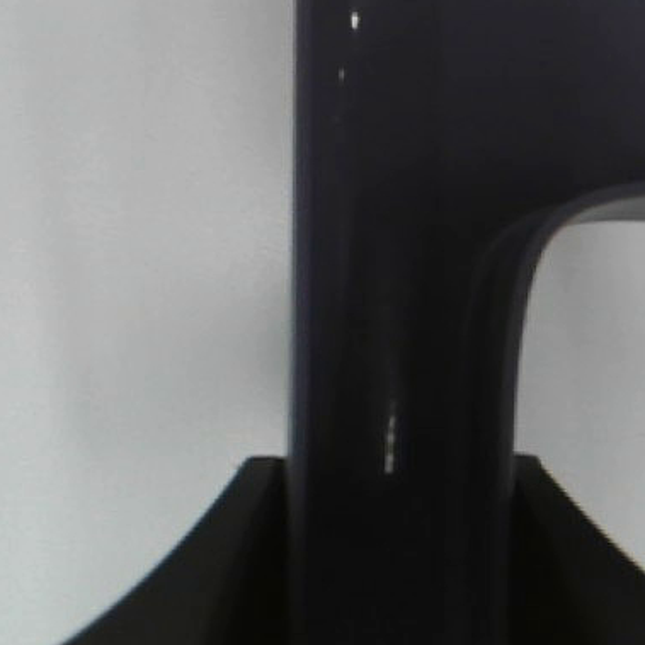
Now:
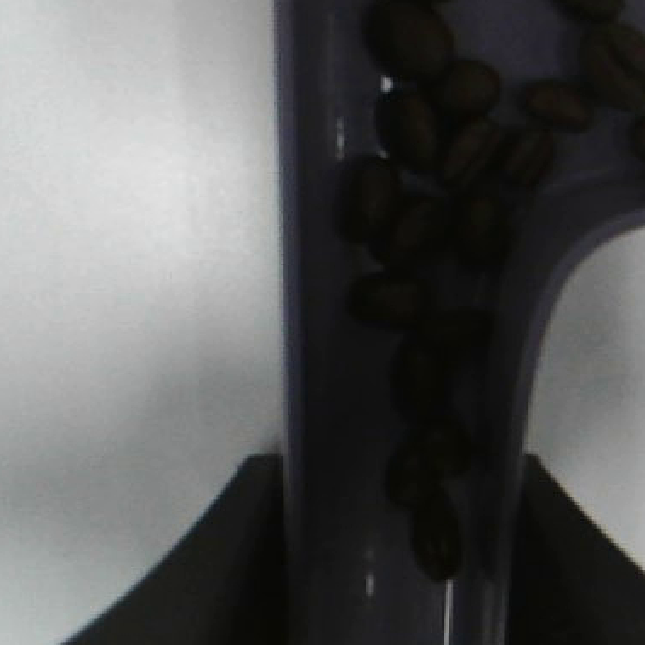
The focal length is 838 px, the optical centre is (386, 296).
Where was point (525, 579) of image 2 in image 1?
on the gripper
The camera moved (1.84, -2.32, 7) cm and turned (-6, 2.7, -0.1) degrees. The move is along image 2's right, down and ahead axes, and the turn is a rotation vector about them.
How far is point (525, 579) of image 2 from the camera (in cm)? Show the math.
Same point in image 1: it moves with the camera, so can't triangulate
Estimated depth ≈ 10.1 cm
